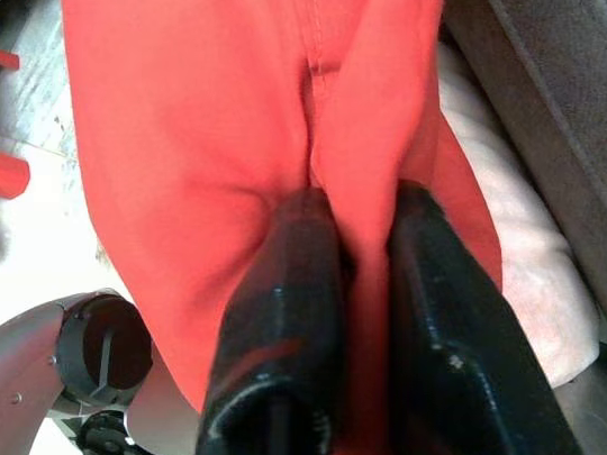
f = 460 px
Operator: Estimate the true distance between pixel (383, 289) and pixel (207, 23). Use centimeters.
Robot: 6.7 centimetres
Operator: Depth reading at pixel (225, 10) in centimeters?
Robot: 9.3 centimetres
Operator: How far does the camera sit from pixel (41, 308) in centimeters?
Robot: 34.2 centimetres
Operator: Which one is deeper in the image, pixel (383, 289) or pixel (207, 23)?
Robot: Pixel (207, 23)
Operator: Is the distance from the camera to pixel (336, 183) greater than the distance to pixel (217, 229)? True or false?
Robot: False
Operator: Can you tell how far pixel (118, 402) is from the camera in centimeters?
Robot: 34.3 centimetres
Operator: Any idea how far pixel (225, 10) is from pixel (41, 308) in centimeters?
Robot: 32.6 centimetres
